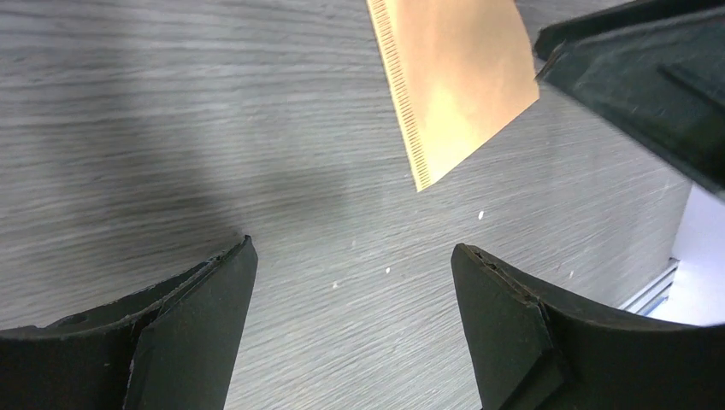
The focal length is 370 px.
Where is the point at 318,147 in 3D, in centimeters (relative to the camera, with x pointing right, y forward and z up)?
(-1.9, 16.0, 2.5)

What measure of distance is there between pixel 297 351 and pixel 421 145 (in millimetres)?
123

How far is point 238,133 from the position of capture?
5.45 inches

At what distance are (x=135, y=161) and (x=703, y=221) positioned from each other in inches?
30.53

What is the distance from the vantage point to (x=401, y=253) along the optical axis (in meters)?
0.21

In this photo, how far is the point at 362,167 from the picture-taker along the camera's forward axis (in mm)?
177

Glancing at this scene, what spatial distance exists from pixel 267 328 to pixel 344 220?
6.1 cm

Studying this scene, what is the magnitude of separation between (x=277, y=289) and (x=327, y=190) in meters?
0.05

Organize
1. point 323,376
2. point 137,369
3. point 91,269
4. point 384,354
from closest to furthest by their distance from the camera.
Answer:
point 137,369 < point 91,269 < point 323,376 < point 384,354

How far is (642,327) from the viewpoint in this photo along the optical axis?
2.24 inches

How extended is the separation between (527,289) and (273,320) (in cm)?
11.8

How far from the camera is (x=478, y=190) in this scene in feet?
0.77

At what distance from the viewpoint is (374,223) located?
0.19 meters

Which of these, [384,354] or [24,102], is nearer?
[24,102]

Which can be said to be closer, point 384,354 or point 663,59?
point 663,59

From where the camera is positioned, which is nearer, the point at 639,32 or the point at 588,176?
the point at 639,32

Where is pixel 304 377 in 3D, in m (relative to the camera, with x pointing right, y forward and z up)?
(-0.030, 0.192, -0.090)

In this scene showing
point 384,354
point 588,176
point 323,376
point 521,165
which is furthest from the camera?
point 588,176

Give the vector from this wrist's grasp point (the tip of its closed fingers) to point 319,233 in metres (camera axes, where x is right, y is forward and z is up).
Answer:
(-0.017, 0.023, 0.005)

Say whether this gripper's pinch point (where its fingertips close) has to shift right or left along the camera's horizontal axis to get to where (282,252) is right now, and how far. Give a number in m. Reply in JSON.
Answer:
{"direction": "left", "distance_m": 0.032}

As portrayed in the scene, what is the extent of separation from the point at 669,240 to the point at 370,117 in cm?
61.0

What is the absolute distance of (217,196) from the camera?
0.14 m

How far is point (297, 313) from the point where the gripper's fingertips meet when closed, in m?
0.05

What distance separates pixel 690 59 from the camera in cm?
12.2

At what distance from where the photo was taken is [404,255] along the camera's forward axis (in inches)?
8.34

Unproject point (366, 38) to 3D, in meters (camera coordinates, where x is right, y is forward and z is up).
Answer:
(0.002, 0.159, 0.073)

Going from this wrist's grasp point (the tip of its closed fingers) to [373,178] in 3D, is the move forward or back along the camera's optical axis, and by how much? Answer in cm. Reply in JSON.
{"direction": "forward", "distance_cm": 3.4}
